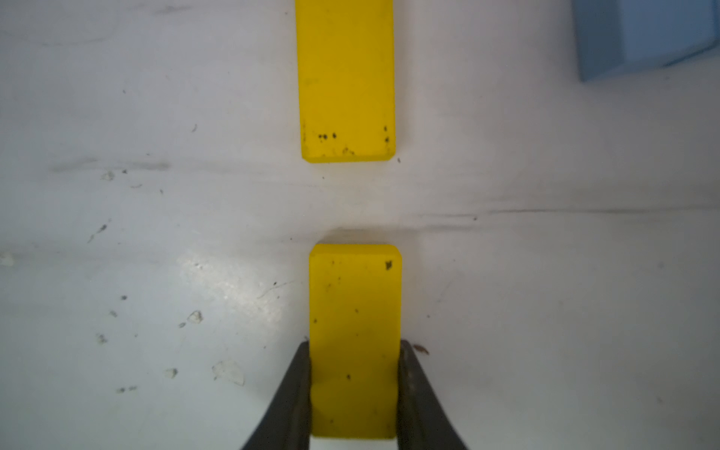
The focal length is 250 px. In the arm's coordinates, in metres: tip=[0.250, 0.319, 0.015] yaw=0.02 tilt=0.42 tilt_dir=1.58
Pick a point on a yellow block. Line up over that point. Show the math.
Yellow block: pixel (355, 296)
Going straight down, the gripper lands at: (353, 359)
Error right in the image ≈ 0.001 m
Error up in the image ≈ 0.028 m
Image right, in the arm's axes = (cos(yaw), sin(yaw)) = (cos(0.02), sin(0.02)) = (1.000, 0.020)
Image up, in the arm's axes = (-sin(yaw), cos(yaw)) = (-0.020, 1.000)
Move = error right * image right + error up * image up = 0.001 * (1.000, 0.020) + 0.028 * (-0.020, 1.000) = (0.000, 0.028) m
New position = tip + move = (0.250, 0.319) + (0.000, 0.028) = (0.250, 0.347) m
Distance to move = sqrt(0.000^2 + 0.028^2) = 0.028 m
Lined up before moving (within 0.02 m)? 0.028 >= 0.02, so no
